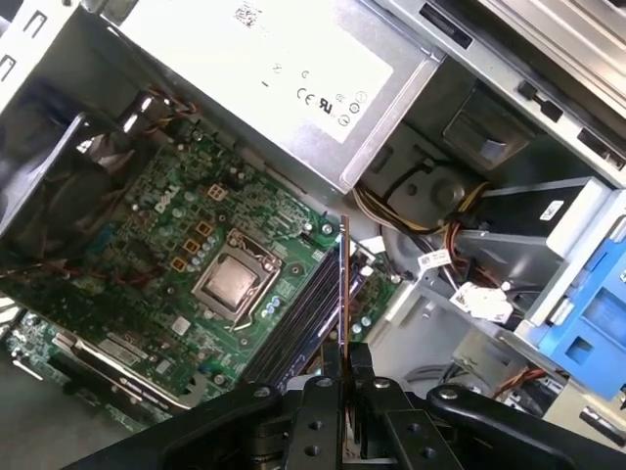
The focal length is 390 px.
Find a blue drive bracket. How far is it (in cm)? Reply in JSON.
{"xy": [585, 345], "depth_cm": 18.2}
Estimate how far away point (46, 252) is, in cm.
22.6
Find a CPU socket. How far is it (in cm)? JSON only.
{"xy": [240, 274], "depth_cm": 32.1}
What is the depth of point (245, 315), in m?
0.326
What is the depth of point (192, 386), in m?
0.287
